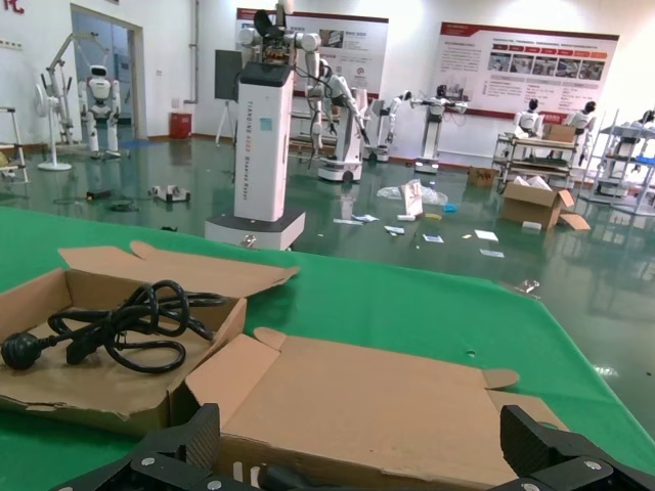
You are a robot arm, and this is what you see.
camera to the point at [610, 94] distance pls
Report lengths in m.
5.96 m
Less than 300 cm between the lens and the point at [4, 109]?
no
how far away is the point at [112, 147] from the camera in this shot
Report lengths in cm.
551 cm
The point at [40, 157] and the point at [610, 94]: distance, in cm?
796 cm
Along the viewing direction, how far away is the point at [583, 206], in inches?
223 in
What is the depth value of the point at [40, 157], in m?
4.91 m
